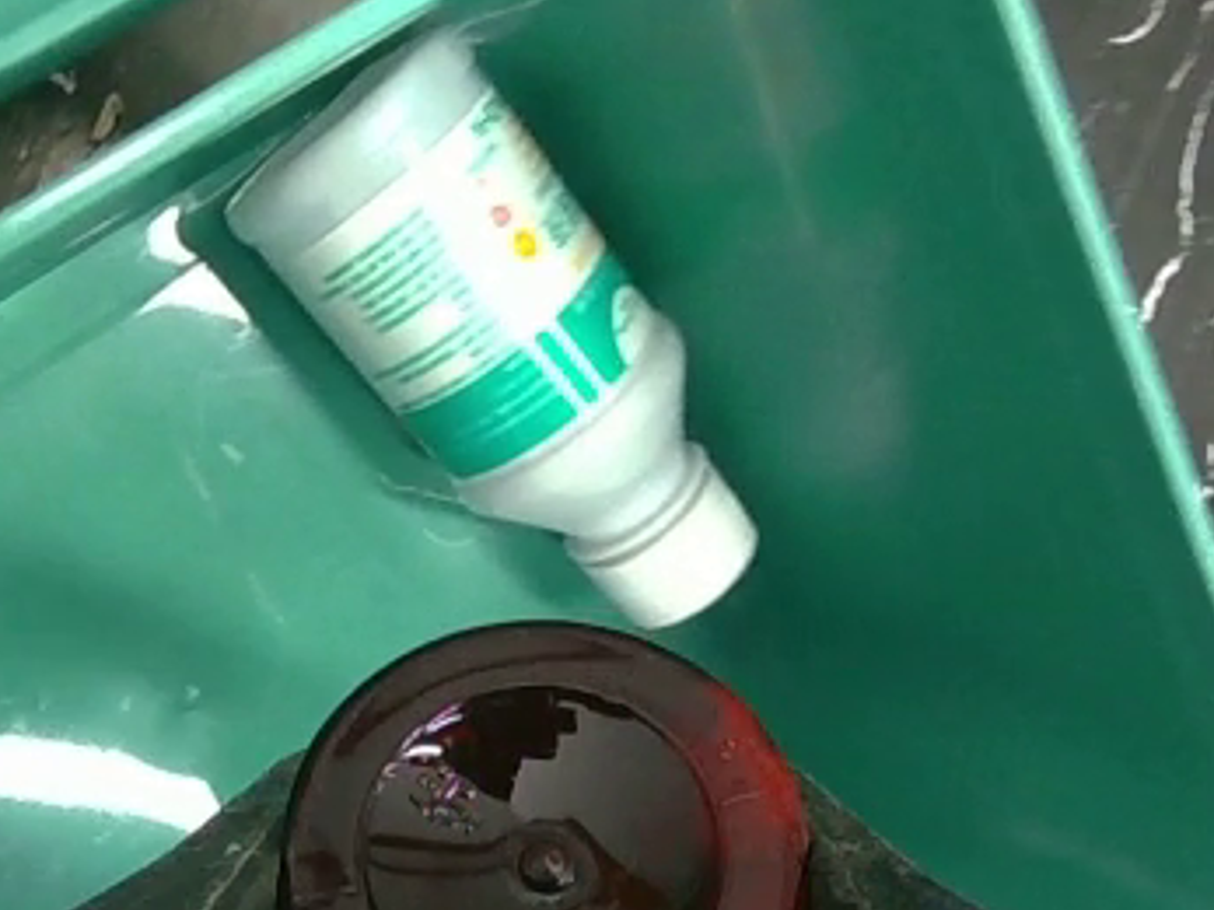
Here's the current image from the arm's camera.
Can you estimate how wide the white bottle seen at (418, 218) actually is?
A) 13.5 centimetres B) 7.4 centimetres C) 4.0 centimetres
C
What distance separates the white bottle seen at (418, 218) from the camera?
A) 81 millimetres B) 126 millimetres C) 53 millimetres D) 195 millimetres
D
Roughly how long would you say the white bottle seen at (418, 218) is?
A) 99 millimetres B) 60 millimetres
A
